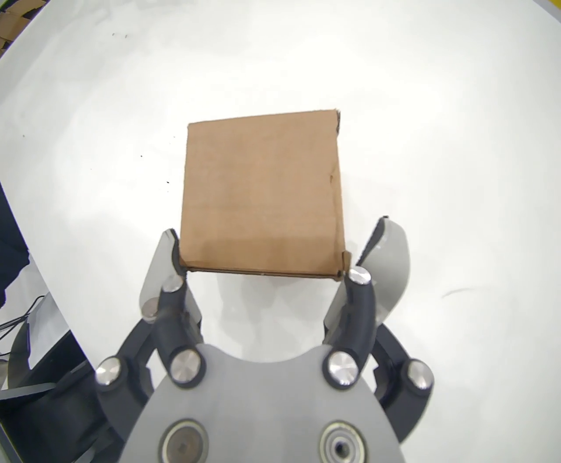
For this image, determine the depth of the spot at pixel <111, 140>. In cm, please. A rough figure will do. 22cm.
Which object, the carton at <263, 193> or the spot at pixel <111, 218>, has more distance to the camera? The spot at pixel <111, 218>.
The spot at pixel <454, 148>: less than 36cm from camera? Yes.
